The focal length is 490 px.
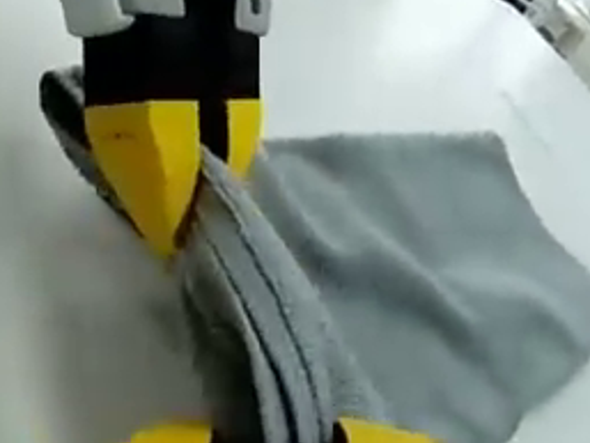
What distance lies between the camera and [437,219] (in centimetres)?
28.8

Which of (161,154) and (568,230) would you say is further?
(568,230)

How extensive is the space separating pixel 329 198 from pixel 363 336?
2.89 inches

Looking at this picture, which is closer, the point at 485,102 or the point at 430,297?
the point at 430,297

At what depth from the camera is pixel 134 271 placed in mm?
183

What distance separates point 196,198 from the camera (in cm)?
13.9

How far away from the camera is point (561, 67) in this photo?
925 mm

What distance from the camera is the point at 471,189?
0.327 metres

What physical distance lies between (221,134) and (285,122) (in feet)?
0.470

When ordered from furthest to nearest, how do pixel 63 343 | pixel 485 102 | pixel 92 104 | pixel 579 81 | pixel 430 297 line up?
pixel 579 81 → pixel 485 102 → pixel 430 297 → pixel 63 343 → pixel 92 104

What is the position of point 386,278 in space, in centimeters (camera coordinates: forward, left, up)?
(22.6, -4.4, -2.7)

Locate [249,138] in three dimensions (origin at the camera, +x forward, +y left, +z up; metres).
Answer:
(0.161, 0.015, 0.028)

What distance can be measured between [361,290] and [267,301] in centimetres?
10.4

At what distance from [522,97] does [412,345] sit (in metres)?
0.495

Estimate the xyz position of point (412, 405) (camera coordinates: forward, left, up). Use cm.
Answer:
(19.9, -5.2, -8.1)

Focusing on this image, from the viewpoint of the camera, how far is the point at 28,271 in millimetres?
161

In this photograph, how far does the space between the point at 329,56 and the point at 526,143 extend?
258 mm

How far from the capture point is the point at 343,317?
0.209m

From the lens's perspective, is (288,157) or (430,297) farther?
(288,157)

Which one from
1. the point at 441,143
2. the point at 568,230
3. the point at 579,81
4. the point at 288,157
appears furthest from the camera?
the point at 579,81

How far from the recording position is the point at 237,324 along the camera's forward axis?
12.2 centimetres

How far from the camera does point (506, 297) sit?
26.4 cm

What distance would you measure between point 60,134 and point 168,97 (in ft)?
0.165
